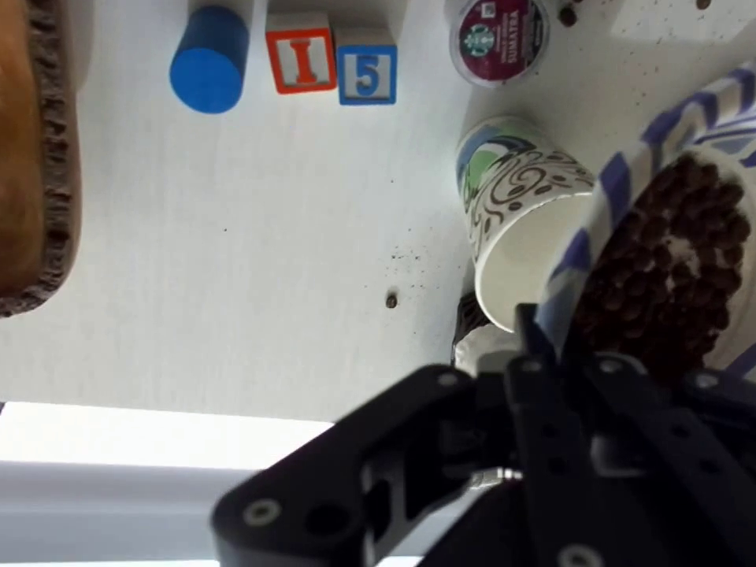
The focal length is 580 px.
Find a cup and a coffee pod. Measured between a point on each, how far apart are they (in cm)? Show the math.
Cup: pixel (531, 198), depth ≈ 26.5 cm
Coffee pod: pixel (500, 39), depth ≈ 27.4 cm
Gap in the image plane ≈ 7.8 cm
Depth gap = 27.4 − 26.5 = 0.9 cm
Distance = √(gap in the image plane² + depth gap²) = √(7.8² + 0.9²) = 7.9 cm
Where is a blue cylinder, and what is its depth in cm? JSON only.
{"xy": [209, 60], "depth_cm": 24.4}
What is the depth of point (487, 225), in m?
0.280
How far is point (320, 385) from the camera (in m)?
0.468
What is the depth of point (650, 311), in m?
0.186
